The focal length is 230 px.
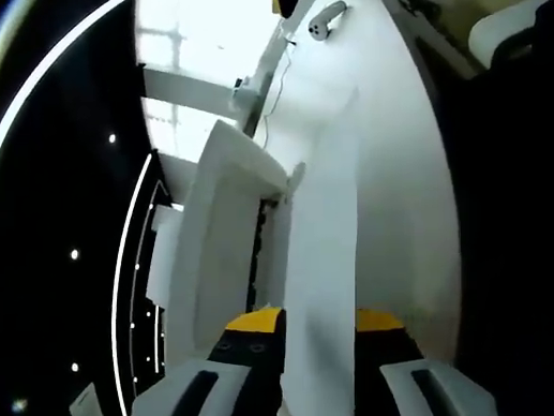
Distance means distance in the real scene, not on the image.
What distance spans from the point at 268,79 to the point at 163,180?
4181 mm

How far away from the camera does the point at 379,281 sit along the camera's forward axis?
5.20 inches

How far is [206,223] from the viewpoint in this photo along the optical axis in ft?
0.830

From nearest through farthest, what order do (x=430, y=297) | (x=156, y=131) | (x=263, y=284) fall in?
(x=430, y=297) < (x=263, y=284) < (x=156, y=131)

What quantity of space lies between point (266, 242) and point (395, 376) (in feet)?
1.000

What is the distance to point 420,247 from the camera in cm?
10.7

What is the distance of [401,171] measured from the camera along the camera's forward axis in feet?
0.444

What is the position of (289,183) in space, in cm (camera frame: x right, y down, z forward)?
(2.0, -3.8, 35.7)

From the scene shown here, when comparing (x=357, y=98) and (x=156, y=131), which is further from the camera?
(x=156, y=131)

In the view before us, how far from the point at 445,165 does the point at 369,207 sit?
2.80 inches

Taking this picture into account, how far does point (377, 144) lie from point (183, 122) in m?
3.894

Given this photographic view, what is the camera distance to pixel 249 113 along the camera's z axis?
240.9cm

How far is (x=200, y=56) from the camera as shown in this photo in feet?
7.226

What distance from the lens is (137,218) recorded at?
14.546 feet

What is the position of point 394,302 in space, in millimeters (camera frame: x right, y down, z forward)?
(69, 58, 114)

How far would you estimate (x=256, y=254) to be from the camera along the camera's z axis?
359 mm

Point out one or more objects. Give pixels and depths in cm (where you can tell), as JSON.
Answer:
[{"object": "paper", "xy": [320, 268]}, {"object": "printer", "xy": [219, 236], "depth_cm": 30.1}]

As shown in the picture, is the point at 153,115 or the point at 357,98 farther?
the point at 153,115
